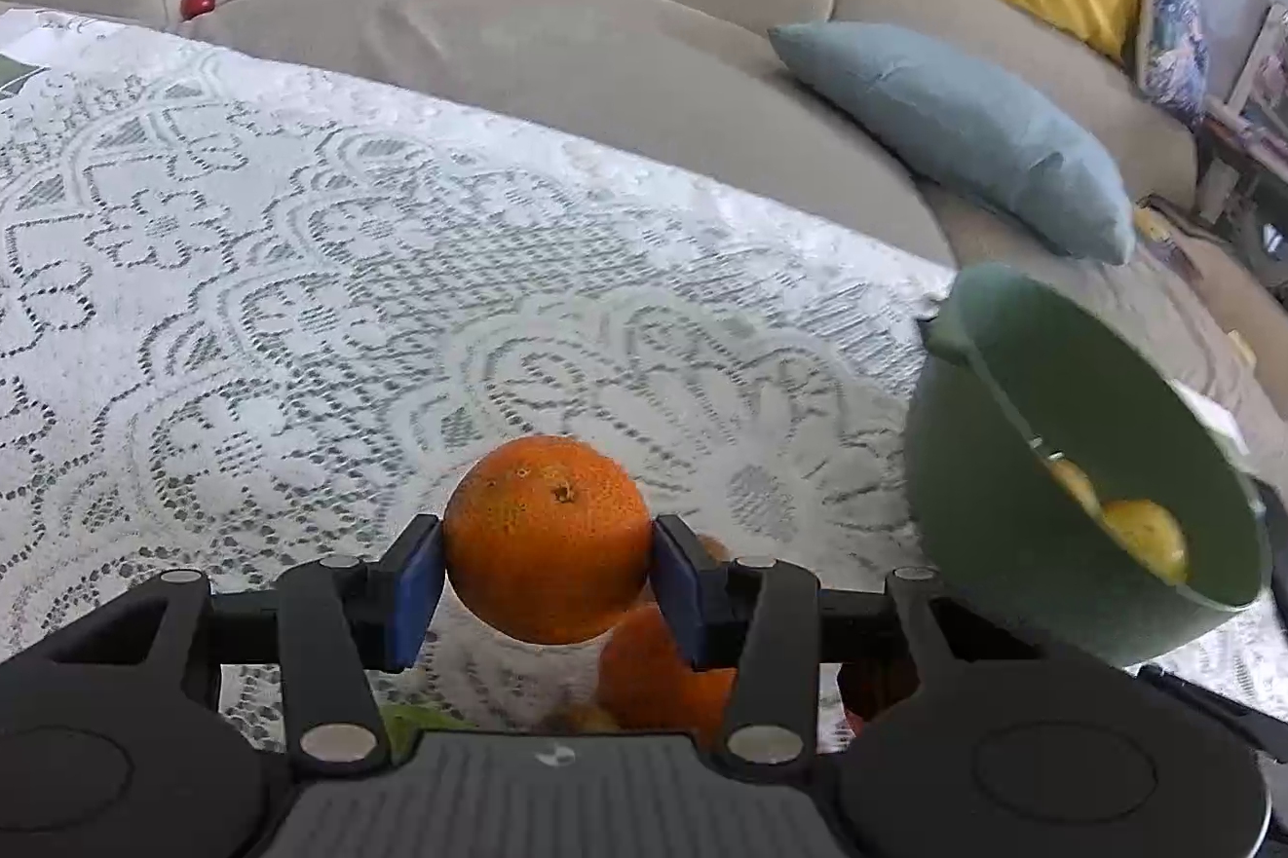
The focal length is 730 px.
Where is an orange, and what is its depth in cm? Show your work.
Position in the image: (548, 524)
Edge pixels: (546, 436), (546, 644)
Size in the image = 644 - 436 = 208 px
Physical size ~ 4.3 cm
Depth = focal length * physical size / size in the image = 730 * 4.3 / 208 = 15.1 cm
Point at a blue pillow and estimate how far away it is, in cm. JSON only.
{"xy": [965, 124], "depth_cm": 62.2}
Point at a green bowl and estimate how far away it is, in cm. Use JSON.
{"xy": [1024, 379], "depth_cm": 31.7}
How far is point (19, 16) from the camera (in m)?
0.413
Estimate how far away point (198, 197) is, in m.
0.303
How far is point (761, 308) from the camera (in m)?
0.361
